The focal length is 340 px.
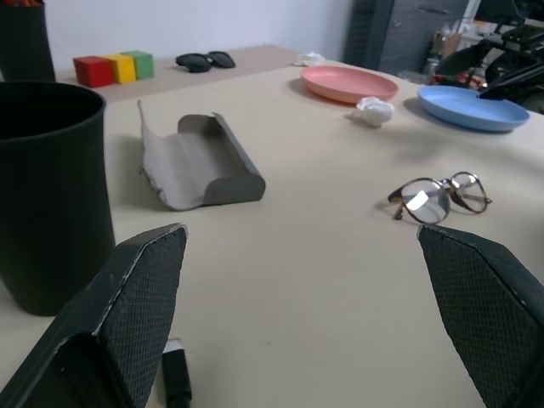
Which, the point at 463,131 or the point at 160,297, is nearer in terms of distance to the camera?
the point at 160,297

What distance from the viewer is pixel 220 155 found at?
0.372 m

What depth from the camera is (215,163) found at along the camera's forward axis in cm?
35.9

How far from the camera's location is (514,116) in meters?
0.607

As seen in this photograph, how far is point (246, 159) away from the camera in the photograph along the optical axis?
1.050ft

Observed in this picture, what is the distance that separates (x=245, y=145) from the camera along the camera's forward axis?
0.408m

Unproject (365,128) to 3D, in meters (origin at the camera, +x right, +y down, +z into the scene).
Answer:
(0.140, -0.116, 0.501)

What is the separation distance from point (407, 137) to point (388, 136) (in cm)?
3.1

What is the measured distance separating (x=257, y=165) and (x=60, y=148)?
23.9cm

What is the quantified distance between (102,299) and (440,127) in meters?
0.592

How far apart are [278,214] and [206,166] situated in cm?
10.4

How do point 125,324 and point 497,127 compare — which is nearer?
point 125,324

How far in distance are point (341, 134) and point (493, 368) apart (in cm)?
42.8

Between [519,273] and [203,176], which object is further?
[203,176]

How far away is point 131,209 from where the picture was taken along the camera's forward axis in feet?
0.901

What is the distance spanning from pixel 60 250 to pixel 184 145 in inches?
9.22

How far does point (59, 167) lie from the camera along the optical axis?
0.147 metres

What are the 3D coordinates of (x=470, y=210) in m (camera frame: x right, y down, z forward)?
(0.200, 0.004, 0.336)

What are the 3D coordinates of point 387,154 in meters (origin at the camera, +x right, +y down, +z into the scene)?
(0.148, -0.067, 0.429)

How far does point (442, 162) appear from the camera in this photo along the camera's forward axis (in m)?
0.423

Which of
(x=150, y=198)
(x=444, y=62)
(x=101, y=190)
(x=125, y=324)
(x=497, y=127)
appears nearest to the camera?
(x=125, y=324)

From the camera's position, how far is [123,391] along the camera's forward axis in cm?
6.1

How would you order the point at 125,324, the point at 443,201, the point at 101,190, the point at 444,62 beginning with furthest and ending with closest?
the point at 444,62, the point at 443,201, the point at 101,190, the point at 125,324
